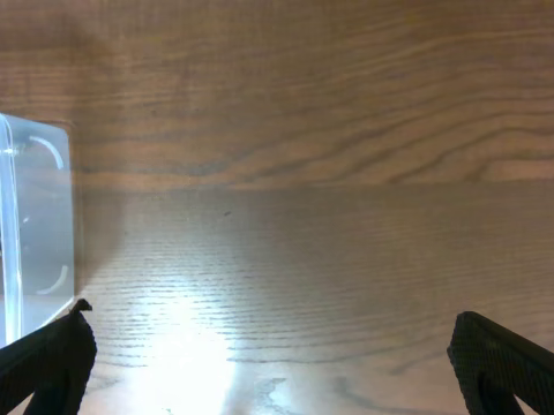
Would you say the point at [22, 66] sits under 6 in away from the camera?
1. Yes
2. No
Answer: 2. No
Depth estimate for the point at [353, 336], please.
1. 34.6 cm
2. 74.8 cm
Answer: 1. 34.6 cm
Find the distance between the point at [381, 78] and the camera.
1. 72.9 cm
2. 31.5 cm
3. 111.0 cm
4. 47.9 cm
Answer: 2. 31.5 cm
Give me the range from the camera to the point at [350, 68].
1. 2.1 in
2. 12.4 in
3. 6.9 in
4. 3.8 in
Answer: 2. 12.4 in
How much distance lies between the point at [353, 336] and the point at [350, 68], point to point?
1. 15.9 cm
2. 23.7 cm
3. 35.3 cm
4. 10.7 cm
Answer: 2. 23.7 cm
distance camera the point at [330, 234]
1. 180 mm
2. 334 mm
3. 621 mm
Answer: 2. 334 mm
